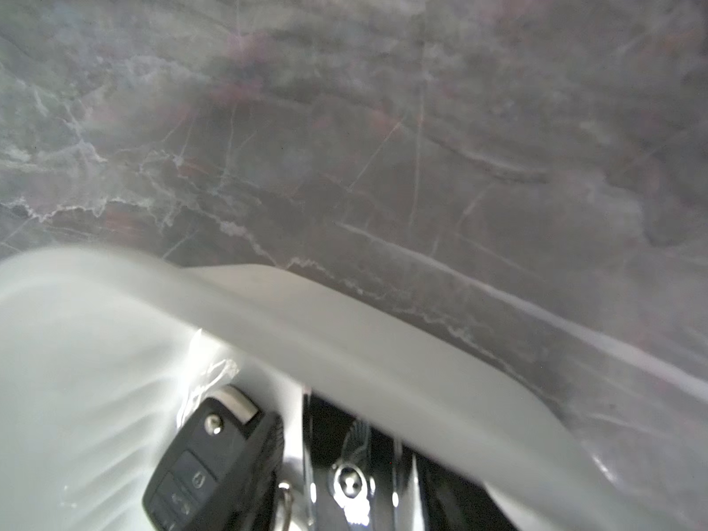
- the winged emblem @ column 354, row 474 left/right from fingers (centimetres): 0.4 right
